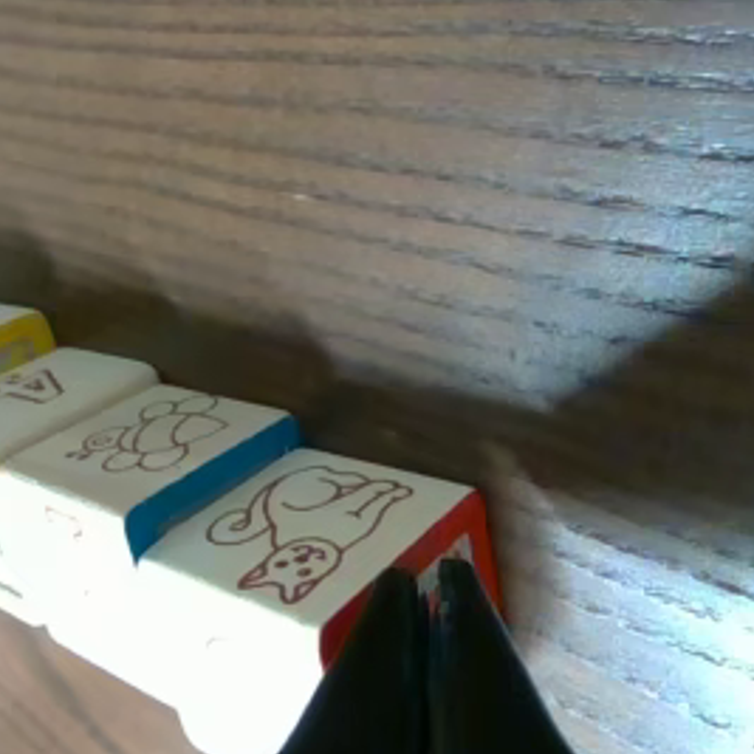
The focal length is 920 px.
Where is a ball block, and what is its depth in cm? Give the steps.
Location: (258, 574)
Endpoints: (185, 674), (445, 484)
Size in the image = √((445 − 185)² + (674 − 484)²) = 322 px
True size ≈ 3.7 cm
Distance from the camera = focal length × true size / size in the image = 920 × 3.7 / 322 = 10.6 cm
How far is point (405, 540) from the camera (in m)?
0.101
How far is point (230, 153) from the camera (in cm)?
11.5
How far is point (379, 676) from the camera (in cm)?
7.2
